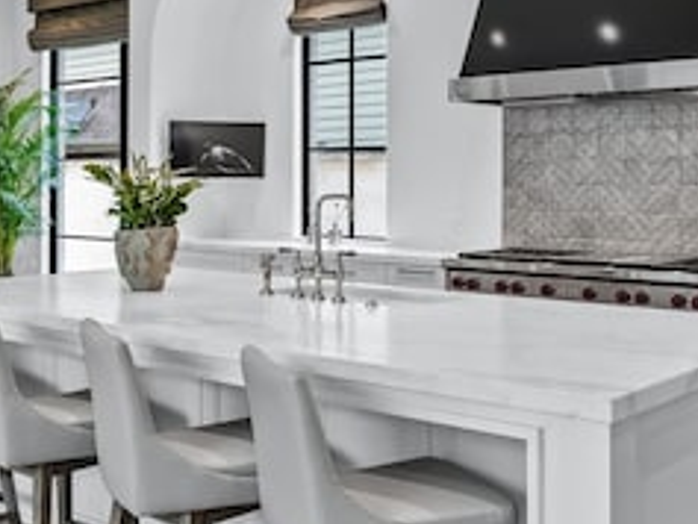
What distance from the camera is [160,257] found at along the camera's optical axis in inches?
149

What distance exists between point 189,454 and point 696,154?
3528 mm

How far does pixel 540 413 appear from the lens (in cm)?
217

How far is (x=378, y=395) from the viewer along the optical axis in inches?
96.1

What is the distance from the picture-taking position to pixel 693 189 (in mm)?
5366

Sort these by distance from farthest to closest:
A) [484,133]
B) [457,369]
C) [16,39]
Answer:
[16,39]
[484,133]
[457,369]

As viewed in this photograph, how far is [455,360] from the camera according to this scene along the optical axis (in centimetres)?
243

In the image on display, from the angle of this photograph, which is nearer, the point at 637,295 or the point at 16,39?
the point at 637,295

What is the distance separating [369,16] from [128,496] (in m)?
4.63

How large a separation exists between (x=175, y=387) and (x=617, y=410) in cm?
162

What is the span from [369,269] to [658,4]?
2.09 m

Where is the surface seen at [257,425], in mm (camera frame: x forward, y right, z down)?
(2321, -196, 346)

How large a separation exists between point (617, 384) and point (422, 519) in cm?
49

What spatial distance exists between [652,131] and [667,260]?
2.40ft

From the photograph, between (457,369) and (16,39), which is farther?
(16,39)

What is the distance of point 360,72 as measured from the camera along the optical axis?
277 inches

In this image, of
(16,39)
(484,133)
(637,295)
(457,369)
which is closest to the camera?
(457,369)

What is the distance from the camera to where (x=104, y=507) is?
12.5 ft

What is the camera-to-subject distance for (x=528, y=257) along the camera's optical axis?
17.8 ft

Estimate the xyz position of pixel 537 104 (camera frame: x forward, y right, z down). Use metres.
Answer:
(5.87, 1.03, -0.87)

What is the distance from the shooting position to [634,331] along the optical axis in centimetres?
284

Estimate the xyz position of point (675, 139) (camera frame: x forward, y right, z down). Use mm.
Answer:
(5415, 1639, -620)
